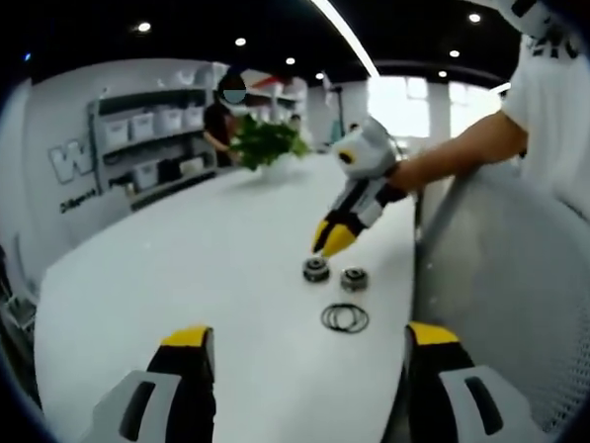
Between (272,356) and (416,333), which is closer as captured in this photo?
(416,333)

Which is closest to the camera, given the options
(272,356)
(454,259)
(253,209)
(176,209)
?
(272,356)

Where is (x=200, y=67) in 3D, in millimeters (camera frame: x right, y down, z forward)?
(-1507, -2415, 2380)

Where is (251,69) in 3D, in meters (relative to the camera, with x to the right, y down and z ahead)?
(-0.869, -2.935, 3.218)

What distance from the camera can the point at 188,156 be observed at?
105.16 inches

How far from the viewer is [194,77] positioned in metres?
2.094

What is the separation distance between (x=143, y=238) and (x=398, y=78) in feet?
18.627

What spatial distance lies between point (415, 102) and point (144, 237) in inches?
217.78

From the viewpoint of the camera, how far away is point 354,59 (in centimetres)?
363.9

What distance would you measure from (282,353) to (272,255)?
210 millimetres

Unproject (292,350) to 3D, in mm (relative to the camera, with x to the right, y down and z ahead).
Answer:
(-5, 144, 204)

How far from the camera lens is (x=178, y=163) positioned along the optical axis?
6.978 ft

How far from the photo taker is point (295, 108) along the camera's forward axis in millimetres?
4127

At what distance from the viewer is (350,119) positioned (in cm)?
478.1

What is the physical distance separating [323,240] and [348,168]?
11.0 cm

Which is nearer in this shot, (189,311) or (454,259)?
(454,259)

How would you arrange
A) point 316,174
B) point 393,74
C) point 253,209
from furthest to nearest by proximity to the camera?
point 393,74 > point 316,174 > point 253,209

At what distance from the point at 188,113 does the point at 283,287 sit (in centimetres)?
248.7

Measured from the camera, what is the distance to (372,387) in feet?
0.483

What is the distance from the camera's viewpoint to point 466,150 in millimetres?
235

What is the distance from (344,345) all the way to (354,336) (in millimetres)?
17

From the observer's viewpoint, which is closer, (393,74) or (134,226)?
(134,226)

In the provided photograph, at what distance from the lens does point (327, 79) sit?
1948mm
